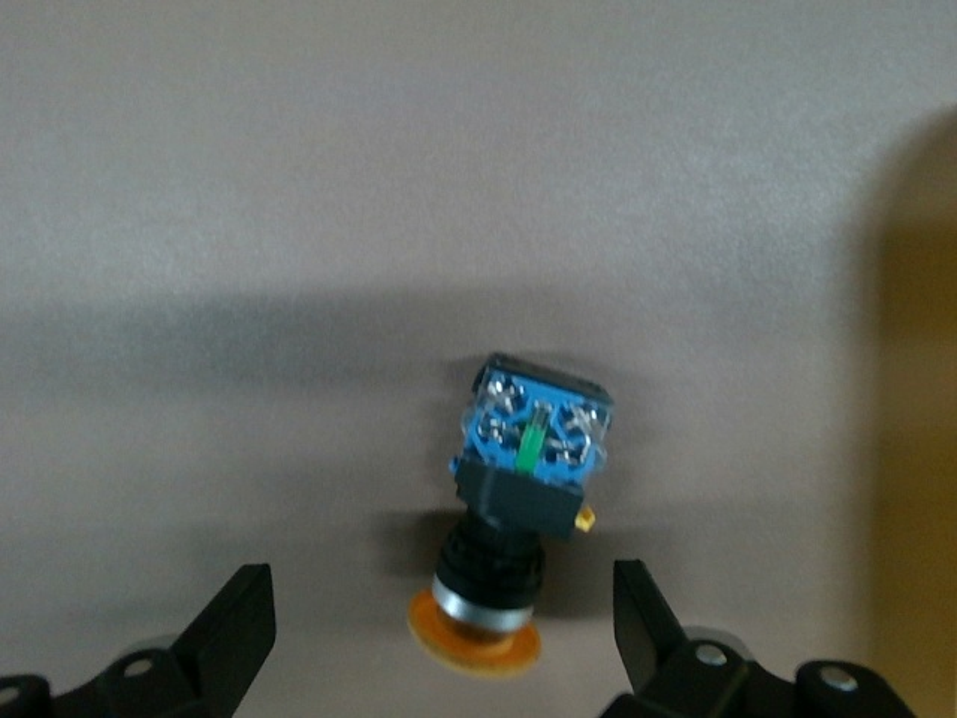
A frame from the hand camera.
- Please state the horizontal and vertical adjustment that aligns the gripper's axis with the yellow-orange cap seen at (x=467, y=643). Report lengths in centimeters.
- 0.7 centimeters to the right and 1.3 centimeters down
